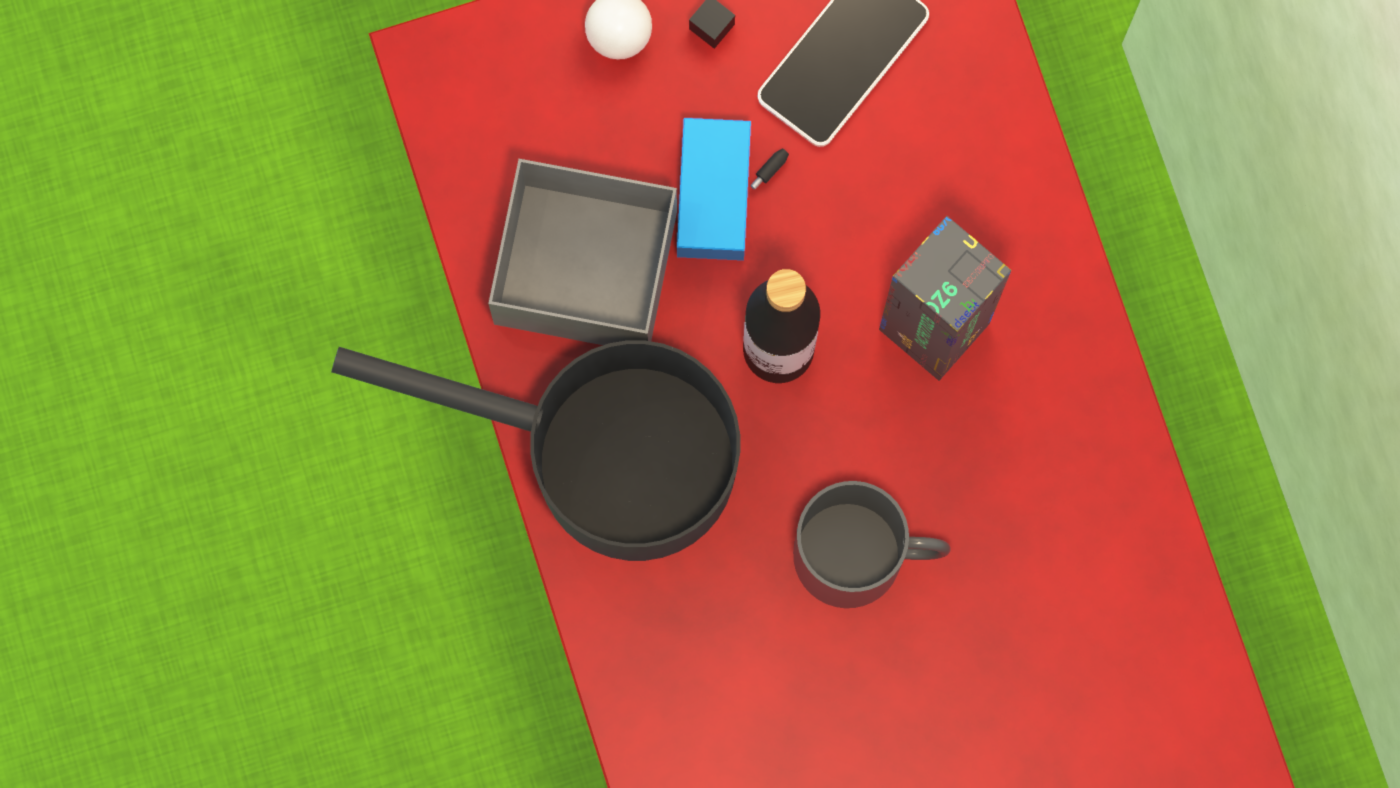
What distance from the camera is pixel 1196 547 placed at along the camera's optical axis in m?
2.885

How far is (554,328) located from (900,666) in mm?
400

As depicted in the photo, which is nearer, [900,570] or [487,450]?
[900,570]

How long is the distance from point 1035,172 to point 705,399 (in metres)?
0.342

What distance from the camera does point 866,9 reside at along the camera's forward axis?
2.963 m

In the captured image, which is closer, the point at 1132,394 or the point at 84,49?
the point at 1132,394

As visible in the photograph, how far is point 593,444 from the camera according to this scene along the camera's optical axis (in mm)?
2895

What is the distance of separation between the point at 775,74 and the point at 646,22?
0.120m

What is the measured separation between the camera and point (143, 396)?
3811mm

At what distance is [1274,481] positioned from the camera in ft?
12.457

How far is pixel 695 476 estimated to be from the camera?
113.79 inches

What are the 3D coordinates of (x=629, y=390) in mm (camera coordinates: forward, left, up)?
(2904, 59, 3)

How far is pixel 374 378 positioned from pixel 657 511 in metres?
0.269

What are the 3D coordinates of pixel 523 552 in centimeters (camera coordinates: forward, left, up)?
(377.9, 19.2, -17.2)

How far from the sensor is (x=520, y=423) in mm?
2808

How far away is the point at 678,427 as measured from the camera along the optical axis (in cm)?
289.8
